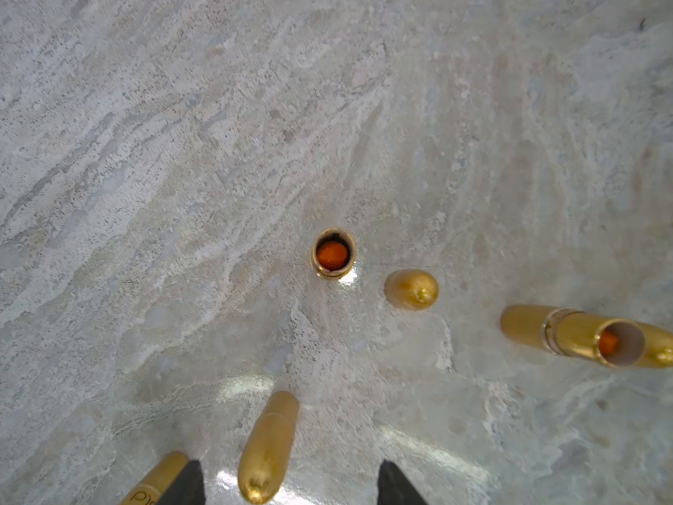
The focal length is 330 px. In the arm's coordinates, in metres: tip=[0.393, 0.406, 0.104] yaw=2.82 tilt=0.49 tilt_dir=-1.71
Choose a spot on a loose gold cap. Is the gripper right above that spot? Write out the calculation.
Loose gold cap: pixel (411, 288)
Going straight down, the gripper lands at: (312, 392)
Error right in the picture ≈ 0.044 m
Error up in the picture ≈ 0.054 m
Picture right, in the arm's axes = (cos(yaw), sin(yaw)) = (cos(2.82), sin(2.82)) = (-0.949, 0.316)
Picture up, in the arm's axes = (-sin(yaw), cos(yaw)) = (-0.316, -0.949)
Move = error right × picture right + error up × picture up = 0.044 × (-0.949, 0.316) + 0.054 × (-0.316, -0.949) = (-0.059, -0.037) m
New position = tip + move = (0.393, 0.406) + (-0.059, -0.037) = (0.334, 0.369) m
Distance to move = √((-0.059)² + (-0.037)²) = 0.070 m
Lined up (within 0.02 m)? 0.070 ≥ 0.02, so no
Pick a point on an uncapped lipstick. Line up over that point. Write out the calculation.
Uncapped lipstick: pixel (333, 252)
Going straight down, the gripper lands at: (312, 392)
Error right in the picture ≈ 0.010 m
Error up in the picture ≈ 0.065 m
Picture right, in the arm's axes = (cos(yaw), sin(yaw)) = (cos(2.82), sin(2.82)) = (-0.949, 0.316)
Picture up, in the arm's axes = (-sin(yaw), cos(yaw)) = (-0.316, -0.949)
Move = error right × picture right + error up × picture up = 0.010 × (-0.949, 0.316) + 0.065 × (-0.316, -0.949) = (-0.030, -0.059) m
New position = tip + move = (0.393, 0.406) + (-0.030, -0.059) = (0.363, 0.347) m
Distance to move = √((-0.030)² + (-0.059)²) = 0.066 m
Lined up before moving (within 0.02 m)? 0.066 ≥ 0.02, so no
